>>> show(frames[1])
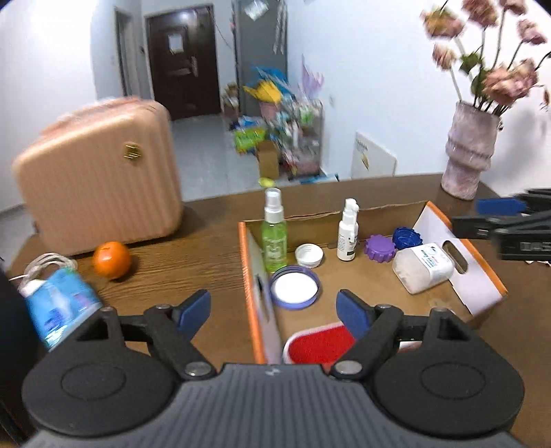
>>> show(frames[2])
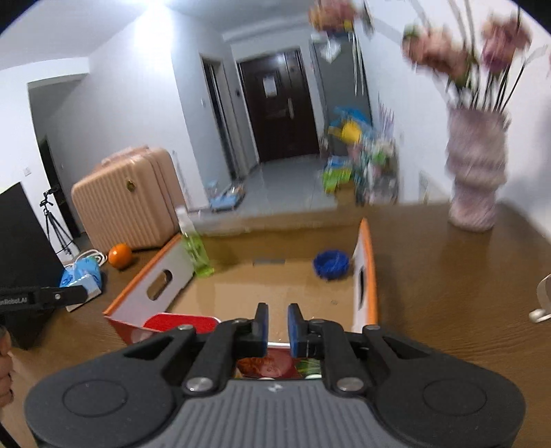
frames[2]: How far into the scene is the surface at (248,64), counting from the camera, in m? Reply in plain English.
Around 3.662 meters.

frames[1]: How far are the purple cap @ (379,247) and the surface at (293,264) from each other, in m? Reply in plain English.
I'd say 0.138 meters.

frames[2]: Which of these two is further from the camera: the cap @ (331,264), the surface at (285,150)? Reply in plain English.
It would be the surface at (285,150).

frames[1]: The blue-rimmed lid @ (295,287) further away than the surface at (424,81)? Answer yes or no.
no

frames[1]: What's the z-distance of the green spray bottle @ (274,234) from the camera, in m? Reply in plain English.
Roughly 0.329 meters.

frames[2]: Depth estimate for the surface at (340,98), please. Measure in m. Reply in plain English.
It's 2.396 meters away.

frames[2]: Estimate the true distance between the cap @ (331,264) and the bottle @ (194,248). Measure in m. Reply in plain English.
~0.221 meters

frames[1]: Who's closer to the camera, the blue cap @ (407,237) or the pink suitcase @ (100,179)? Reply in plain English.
The closer one is the pink suitcase.

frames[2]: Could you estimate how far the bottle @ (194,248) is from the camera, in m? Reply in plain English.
It's roughly 0.411 meters from the lens.

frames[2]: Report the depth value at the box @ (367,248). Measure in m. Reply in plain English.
Estimated at 0.289 meters.

